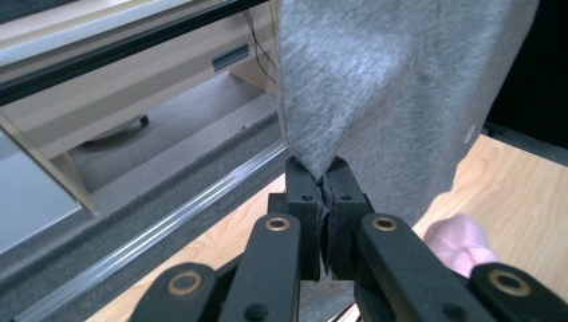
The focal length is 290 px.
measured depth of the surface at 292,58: 0.090 m.
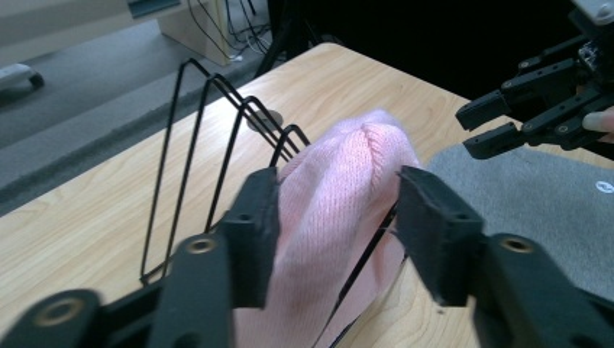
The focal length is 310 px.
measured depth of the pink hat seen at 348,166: 0.117 m.
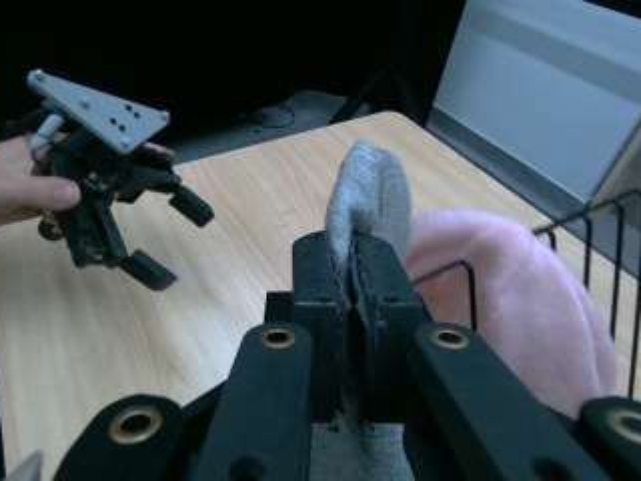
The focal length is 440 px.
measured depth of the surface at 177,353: 0.373 m.
